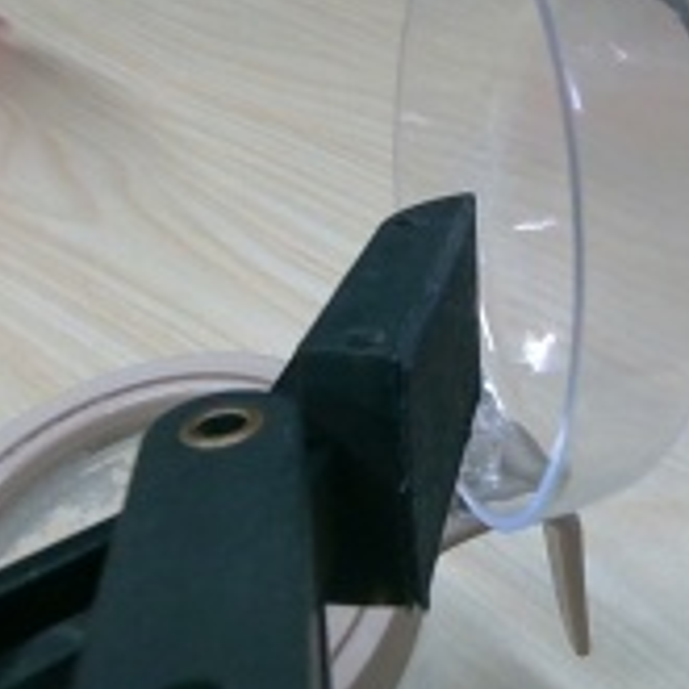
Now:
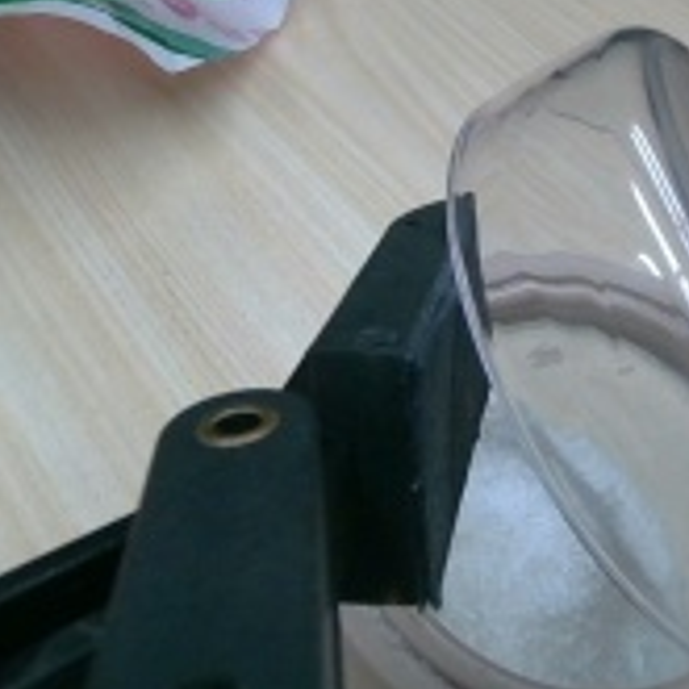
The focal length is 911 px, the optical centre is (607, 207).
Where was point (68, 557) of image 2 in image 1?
on the gripper
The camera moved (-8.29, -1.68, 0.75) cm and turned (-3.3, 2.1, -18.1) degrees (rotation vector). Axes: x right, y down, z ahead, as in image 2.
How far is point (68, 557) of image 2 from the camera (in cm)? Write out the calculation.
Match in image 1: it moves with the camera, so can't triangulate
Depth by eye ≈ 6.4 cm
